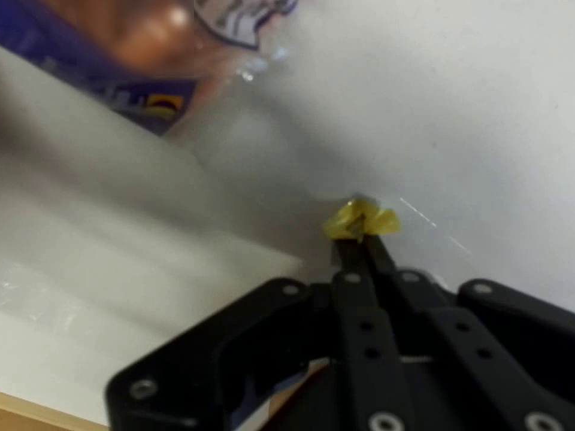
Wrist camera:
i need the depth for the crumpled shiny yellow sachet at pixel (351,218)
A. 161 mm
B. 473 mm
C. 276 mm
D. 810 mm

A

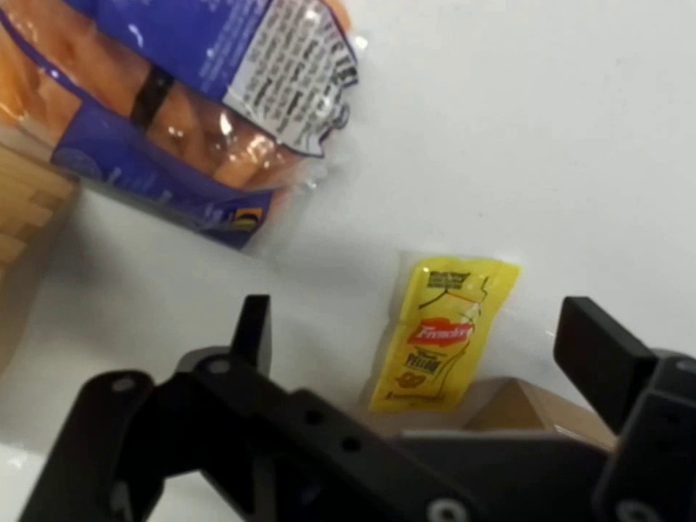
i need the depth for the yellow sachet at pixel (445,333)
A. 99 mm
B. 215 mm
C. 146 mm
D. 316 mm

B

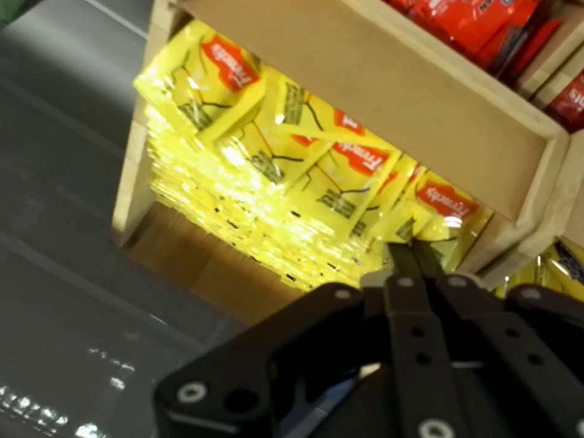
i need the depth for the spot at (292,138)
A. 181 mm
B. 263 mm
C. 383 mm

A

